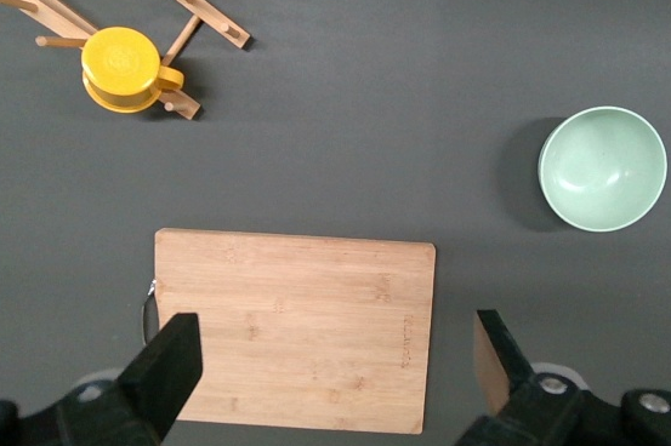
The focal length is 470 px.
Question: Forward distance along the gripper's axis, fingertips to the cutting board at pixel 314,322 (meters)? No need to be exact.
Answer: 0.39

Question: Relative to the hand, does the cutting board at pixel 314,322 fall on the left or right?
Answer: left

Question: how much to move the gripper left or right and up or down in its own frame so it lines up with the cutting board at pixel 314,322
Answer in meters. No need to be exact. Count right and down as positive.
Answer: [-0.06, 0.16]

